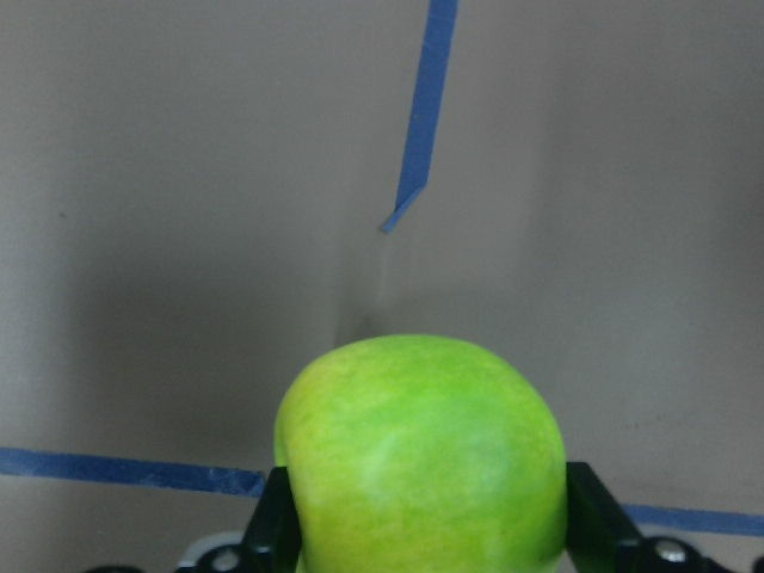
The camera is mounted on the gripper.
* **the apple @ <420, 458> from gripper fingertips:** 2.5 cm
